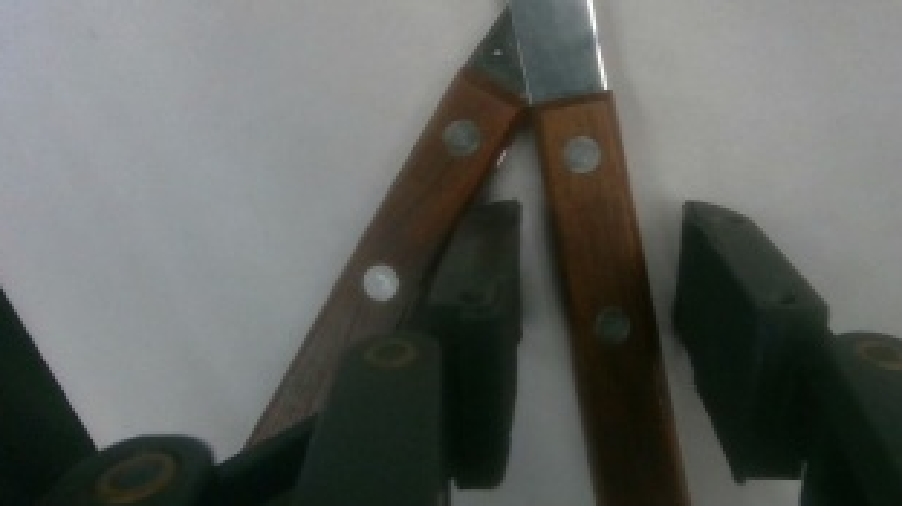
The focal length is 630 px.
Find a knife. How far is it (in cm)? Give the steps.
Pixel: (637, 478)
Opposite edges: (553, 213), (633, 198)
Span in the image = sqrt((633 - 553)**2 + (213 - 198)**2) = 81 px
Real span ~ 1.3 cm
Distance from the camera = focal length * real span / span in the image = 630 * 1.3 / 81 = 10.1 cm
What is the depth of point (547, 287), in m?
0.11
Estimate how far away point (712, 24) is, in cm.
10.9
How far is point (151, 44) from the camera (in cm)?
11.2
